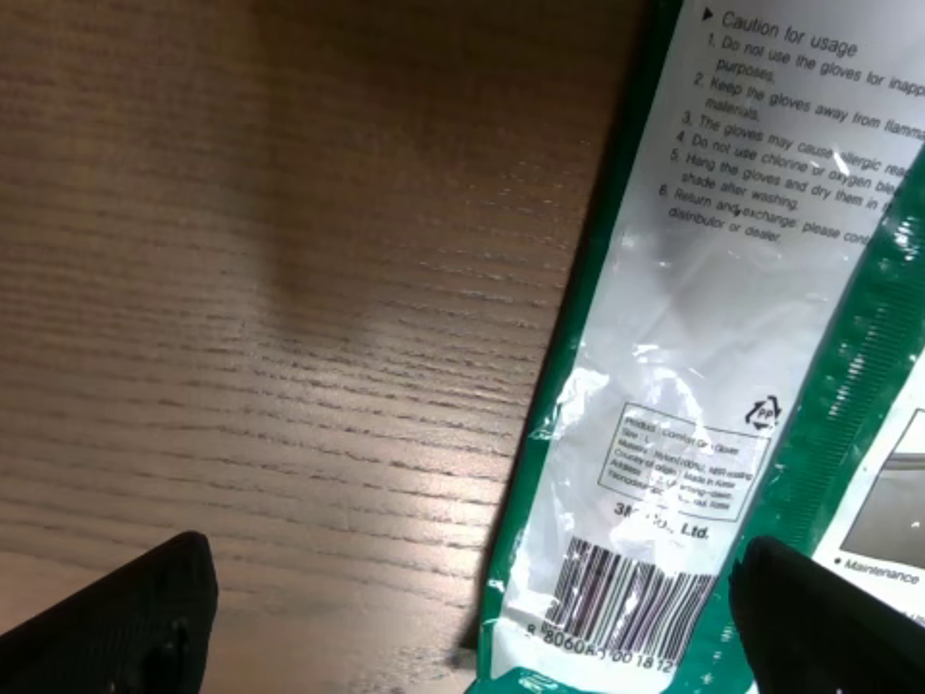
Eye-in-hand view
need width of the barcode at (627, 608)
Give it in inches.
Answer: 1.4 inches
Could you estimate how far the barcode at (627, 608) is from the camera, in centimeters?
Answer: 15.2 centimeters
